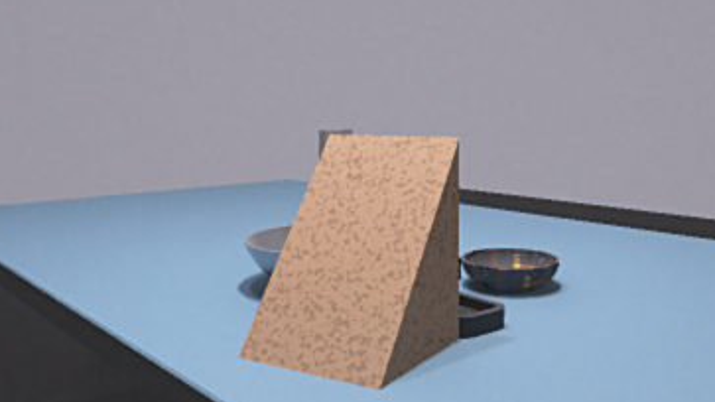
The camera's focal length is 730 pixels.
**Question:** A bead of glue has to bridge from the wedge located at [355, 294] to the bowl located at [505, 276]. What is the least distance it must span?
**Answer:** 0.116 metres

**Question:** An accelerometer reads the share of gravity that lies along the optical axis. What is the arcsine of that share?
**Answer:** 8 degrees

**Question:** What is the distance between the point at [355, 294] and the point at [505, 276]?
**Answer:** 0.200 metres

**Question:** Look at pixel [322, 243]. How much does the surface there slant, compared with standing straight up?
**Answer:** 36 degrees

